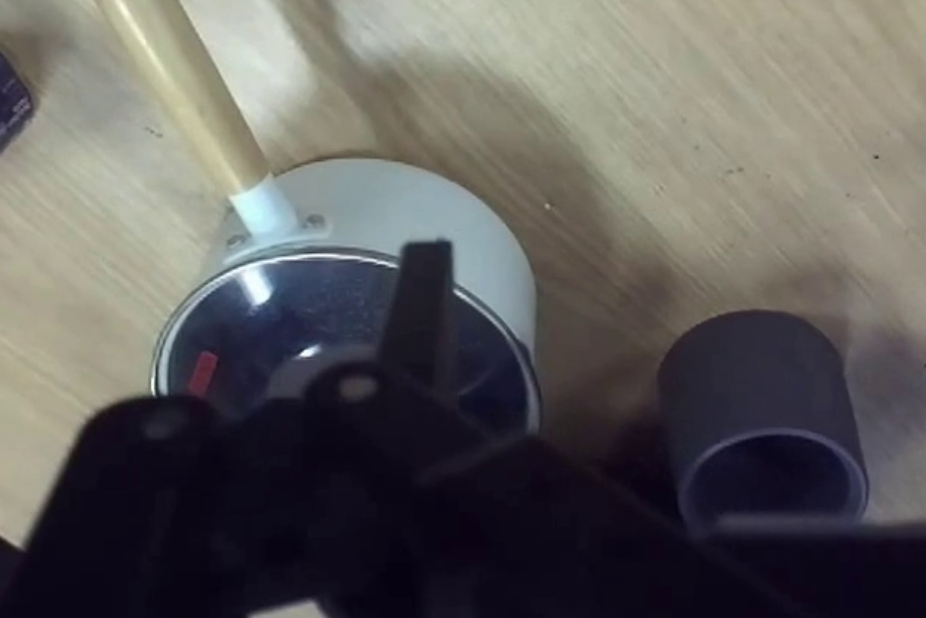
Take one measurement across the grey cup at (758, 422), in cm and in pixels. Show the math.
True size ≈ 8.9 cm
Endpoints: (664, 441), (851, 404)
Size in pixels = √((851 - 664)² + (441 - 404)²) = 191 px
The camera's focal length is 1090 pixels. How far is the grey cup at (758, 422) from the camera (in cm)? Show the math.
Distance = focal length × true size / size in pixels = 1090 × 8.9 / 191 = 50.8 cm
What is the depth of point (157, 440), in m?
0.103
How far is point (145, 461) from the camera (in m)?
0.101
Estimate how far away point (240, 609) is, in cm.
11.3
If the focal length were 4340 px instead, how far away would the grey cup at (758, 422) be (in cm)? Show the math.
Distance = focal length × true size / size in pixels = 4340 × 8.9 / 191 = 202.2 cm
